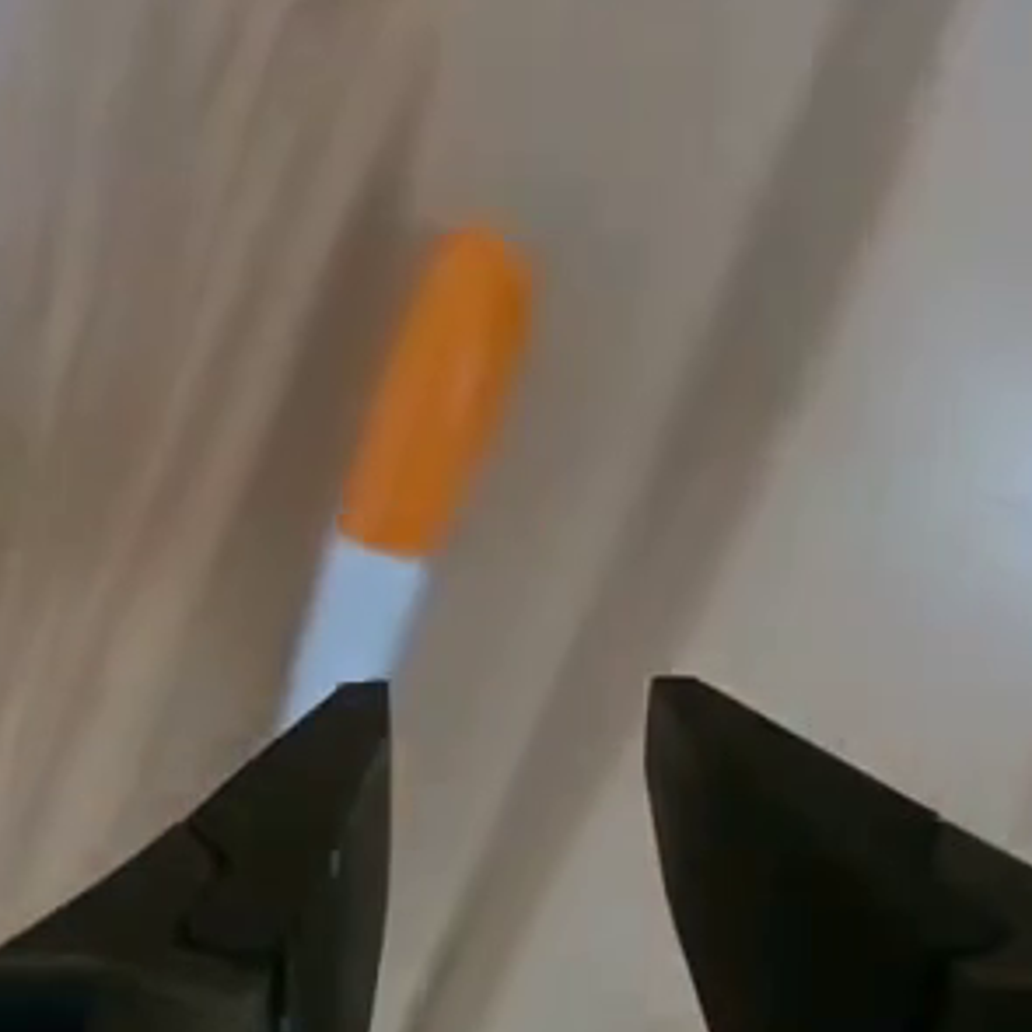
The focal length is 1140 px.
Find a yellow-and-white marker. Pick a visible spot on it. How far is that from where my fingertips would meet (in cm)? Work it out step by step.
Where the fingertips would meet: pixel (532, 737), depth ≈ 11.0 cm
Yellow-and-white marker: pixel (463, 337), depth ≈ 12.8 cm
Forward = object depth − fingertip depth = 12.8 − 11.0 = 1.8 cm
Right of the fingertips ≈ -0.6 cm
Down from the fingertips ≈ -4.2 cm
Total distance = √(forward² + right² + down²) = √(1.8² + (-0.6)² + (-4.2)²) = 4.6 cm
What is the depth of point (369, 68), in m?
0.124
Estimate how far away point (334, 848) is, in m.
0.072
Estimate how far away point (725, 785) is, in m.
0.086
